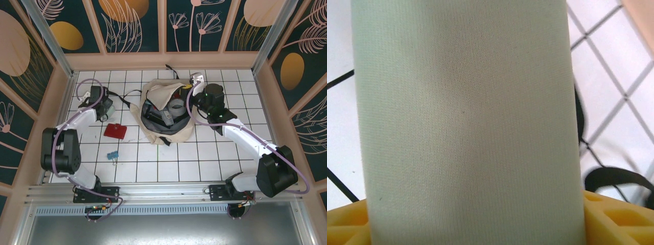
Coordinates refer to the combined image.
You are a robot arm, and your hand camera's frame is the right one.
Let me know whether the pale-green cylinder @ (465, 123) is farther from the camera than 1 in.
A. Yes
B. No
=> A
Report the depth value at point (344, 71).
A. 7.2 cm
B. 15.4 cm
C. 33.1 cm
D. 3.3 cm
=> B
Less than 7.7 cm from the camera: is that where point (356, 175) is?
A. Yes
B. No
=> B
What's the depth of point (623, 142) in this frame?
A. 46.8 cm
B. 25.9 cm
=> B
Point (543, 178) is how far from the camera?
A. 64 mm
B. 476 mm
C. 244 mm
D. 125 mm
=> A
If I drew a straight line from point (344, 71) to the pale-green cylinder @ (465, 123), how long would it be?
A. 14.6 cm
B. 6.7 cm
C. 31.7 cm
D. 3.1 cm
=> A
